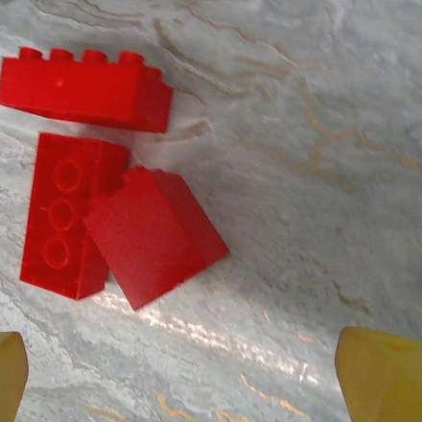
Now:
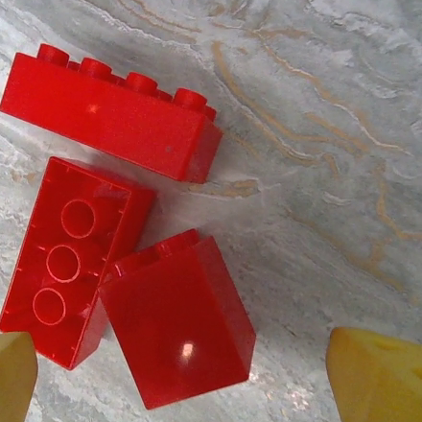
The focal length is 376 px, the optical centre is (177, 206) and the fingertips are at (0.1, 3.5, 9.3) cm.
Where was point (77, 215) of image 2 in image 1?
[65, 173]
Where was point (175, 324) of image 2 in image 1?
[145, 235]
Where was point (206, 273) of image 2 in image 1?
[162, 188]
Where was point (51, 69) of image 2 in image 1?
[28, 62]
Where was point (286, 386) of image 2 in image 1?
[263, 291]
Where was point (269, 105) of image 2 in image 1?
[205, 57]
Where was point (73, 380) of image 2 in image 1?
[91, 325]
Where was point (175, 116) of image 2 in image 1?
[119, 73]
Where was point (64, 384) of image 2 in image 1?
[85, 330]
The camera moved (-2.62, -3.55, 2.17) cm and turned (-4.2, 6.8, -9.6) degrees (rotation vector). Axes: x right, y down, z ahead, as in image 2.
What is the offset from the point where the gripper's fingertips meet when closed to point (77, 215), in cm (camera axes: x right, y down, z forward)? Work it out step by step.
In image 1: (65, 173)
Lens distortion: small
With the camera's turn undone = (65, 173) rotated by (4.2, -6.8, 9.6) degrees = (23, 120)
Disparity in y = 120 − 215 = -95 px
Pixels from centre = 120 − 206 = -86 px
Depth = (focal length × move down − pixels from centre × move ahead) / disparity = (376 × (-3.55) − (-86) × 2.17) / (-95) = (-1334.8 − (-186.62)) / (-95) = -1148.18 / (-95) = 12.1 cm
Right of the camera = (x − centre x) × depth / focal length = (77 − 177) × 12.1 / 376 = -3.2 cm
Down from the camera = (y − centre y) × depth / focal length = (215 − 206) × 12.1 / 376 = 0.3 cm
Offset = (right, down, depth) − fingertips = (-3.2, 0.3, 12.1) − (0.1, 3.5, 9.3) = (-3.3, -3.2, 2.8) cm
Between the fingers? no
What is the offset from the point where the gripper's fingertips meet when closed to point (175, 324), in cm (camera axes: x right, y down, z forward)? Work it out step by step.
In image 1: (145, 235)
Lens distortion: small
With the camera's turn undone = (145, 235) rotated by (4.2, -6.8, 9.6) degrees = (98, 198)
Disparity in y = 198 − 324 = -126 px
Pixels from centre = 198 − 206 = -8 px
Depth = (focal length × move down − pixels from centre × move ahead) / disparity = (376 × (-3.55) − (-8) × 2.17) / (-126) = (-1334.8 − (-17.36)) / (-126) = -1317.44 / (-126) = 10.5 cm
Right of the camera = (x − centre x) × depth / focal length = (175 − 177) × 10.5 / 376 = -0.1 cm
Down from the camera = (y − centre y) × depth / focal length = (324 − 206) × 10.5 / 376 = 3.3 cm
Offset = (right, down, depth) − fingertips = (-0.1, 3.3, 10.5) − (0.1, 3.5, 9.3) = (-0.2, -0.2, 1.2) cm
Between the fingers? maybe
